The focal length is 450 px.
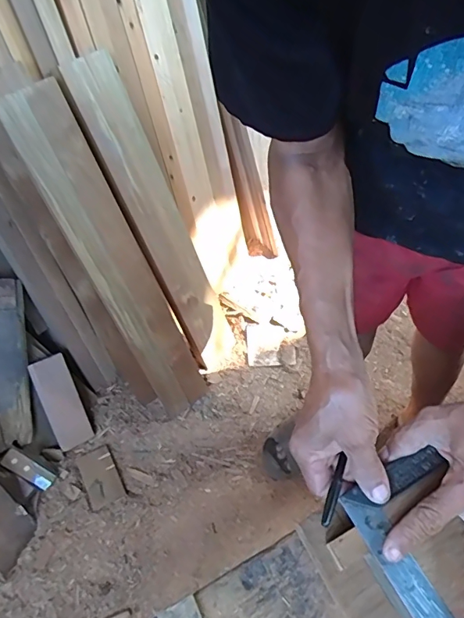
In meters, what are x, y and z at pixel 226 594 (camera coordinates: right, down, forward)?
(-0.005, 0.264, 0.422)

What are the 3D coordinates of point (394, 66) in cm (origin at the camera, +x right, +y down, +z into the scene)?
(10.0, -14.9, 27.1)

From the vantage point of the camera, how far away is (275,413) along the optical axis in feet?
3.76

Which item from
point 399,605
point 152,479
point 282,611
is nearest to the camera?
point 399,605

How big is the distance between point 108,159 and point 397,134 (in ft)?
2.27

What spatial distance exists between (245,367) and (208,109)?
2.197 ft

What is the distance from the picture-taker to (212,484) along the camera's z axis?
104.5cm

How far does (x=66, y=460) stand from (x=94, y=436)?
79mm

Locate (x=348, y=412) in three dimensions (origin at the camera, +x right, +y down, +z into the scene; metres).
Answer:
(0.098, 0.086, 0.376)

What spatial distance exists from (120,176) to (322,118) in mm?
658

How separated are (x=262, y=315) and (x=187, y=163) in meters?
0.46

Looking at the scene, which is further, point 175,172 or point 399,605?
point 175,172

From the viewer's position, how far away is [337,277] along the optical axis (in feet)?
1.39

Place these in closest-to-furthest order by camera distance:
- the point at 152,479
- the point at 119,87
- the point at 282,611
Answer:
1. the point at 282,611
2. the point at 119,87
3. the point at 152,479

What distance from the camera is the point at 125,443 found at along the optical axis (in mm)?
1085

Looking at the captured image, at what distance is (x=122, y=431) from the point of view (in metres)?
1.10

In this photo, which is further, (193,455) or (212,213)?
(212,213)

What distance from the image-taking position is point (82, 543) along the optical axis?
935mm

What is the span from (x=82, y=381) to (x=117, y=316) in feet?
0.80

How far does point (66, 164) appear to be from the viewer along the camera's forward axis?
0.86m

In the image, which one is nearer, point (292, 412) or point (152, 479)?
point (152, 479)

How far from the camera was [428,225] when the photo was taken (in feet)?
1.80

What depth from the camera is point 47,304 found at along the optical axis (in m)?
0.99
